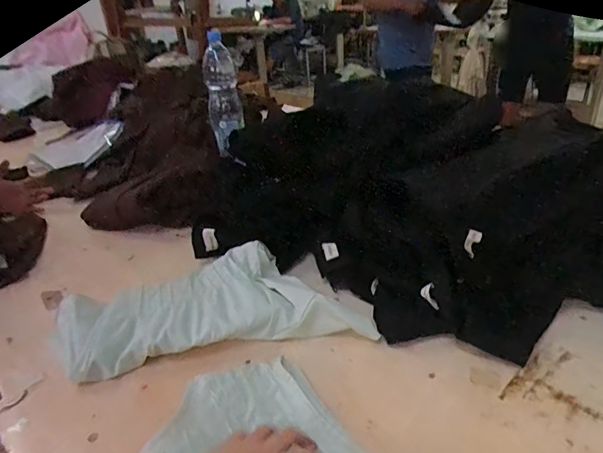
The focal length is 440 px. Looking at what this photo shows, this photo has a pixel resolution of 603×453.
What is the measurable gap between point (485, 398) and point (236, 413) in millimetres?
277

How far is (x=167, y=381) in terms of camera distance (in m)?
0.555

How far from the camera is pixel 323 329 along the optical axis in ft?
1.913

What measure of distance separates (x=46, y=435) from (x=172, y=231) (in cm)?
45.4

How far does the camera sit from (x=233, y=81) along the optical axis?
1069 millimetres

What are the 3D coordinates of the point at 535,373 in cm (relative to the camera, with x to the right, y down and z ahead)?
(27.4, 17.2, 51.5)

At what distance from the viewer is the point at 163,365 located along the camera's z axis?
0.575 meters

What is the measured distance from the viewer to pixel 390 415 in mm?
481

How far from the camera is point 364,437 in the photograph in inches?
17.90

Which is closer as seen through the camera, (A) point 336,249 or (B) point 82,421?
(B) point 82,421

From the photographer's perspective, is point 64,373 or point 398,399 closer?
point 398,399

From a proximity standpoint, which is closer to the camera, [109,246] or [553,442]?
[553,442]

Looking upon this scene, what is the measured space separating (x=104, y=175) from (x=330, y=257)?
70.4cm

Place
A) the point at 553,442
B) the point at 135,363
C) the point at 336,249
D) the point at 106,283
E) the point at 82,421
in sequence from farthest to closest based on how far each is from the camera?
1. the point at 106,283
2. the point at 336,249
3. the point at 135,363
4. the point at 82,421
5. the point at 553,442

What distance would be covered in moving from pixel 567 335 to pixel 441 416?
212 millimetres

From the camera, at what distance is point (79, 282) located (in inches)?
29.58

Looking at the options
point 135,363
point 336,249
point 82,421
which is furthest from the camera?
point 336,249

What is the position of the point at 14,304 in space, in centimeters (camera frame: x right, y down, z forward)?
(-48.3, 13.1, 73.8)

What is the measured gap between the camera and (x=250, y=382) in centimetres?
51.3

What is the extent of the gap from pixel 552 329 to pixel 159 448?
0.490 metres

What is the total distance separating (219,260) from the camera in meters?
0.671

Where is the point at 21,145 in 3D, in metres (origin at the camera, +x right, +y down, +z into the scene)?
(-0.764, -0.221, 1.200)

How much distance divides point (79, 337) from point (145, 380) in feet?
0.364
